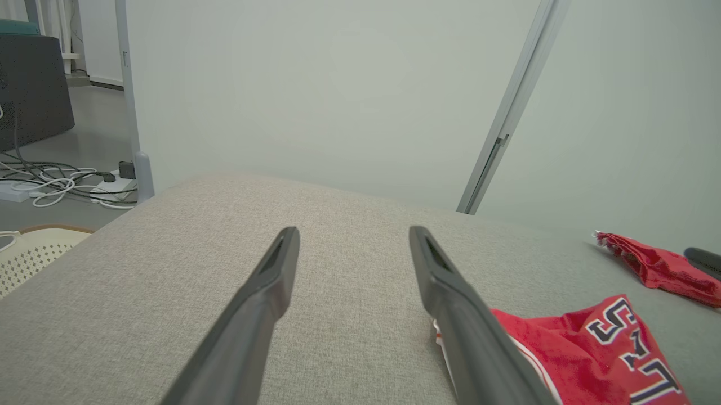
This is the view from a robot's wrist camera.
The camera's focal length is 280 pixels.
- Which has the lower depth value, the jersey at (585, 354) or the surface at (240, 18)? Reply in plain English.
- Of the two, the jersey at (585, 354) and the surface at (240, 18), the one nearest the camera is the jersey at (585, 354).
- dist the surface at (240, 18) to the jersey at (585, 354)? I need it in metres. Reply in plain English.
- The distance of the surface at (240, 18) from the jersey at (585, 354) is about 0.837 metres.
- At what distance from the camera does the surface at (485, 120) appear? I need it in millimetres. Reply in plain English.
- Looking through the camera, the surface at (485, 120) is about 731 millimetres away.
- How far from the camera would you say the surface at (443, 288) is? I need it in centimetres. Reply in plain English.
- The range from the camera to the surface at (443, 288) is 7.4 centimetres.
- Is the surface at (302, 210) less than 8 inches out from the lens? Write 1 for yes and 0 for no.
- 0
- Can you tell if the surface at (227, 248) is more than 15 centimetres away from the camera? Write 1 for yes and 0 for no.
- 1
